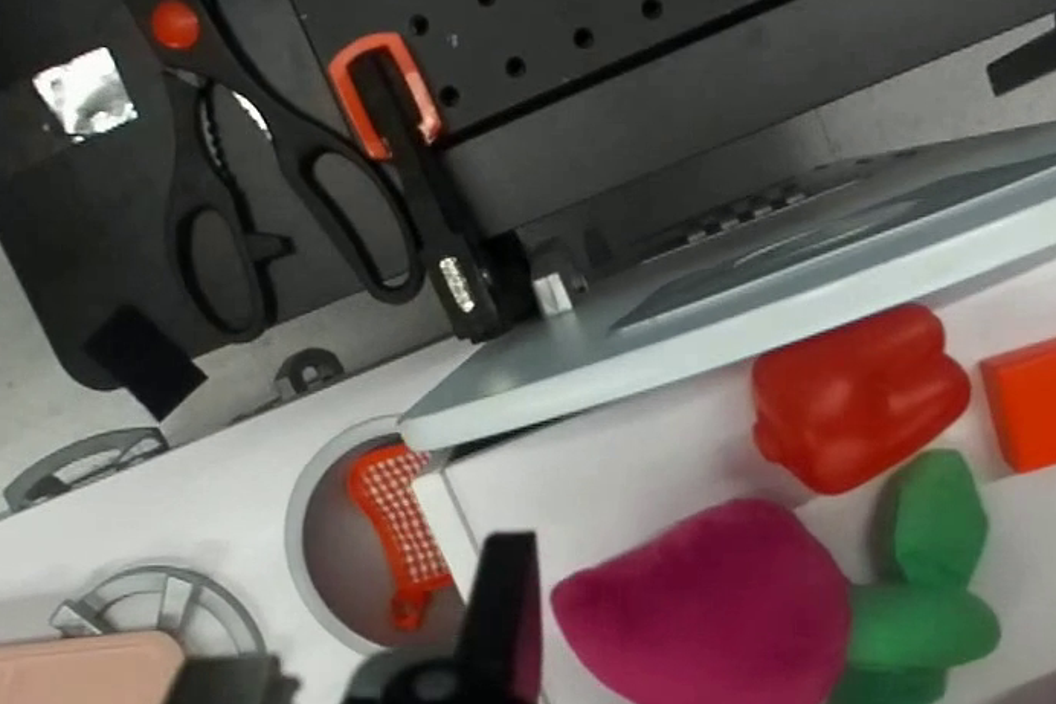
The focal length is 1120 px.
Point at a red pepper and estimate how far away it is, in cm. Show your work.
Location: (862, 388)
Edges: (757, 447), (945, 353)
Apparent size = sqrt((945 - 757)^2 + (447 - 353)^2) = 210 px
Physical size ≈ 4.8 cm
Distance = focal length * physical size / apparent size = 1120 * 4.8 / 210 = 25.6 cm
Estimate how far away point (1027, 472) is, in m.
0.278
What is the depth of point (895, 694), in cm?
29.4
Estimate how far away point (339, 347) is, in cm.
105.3
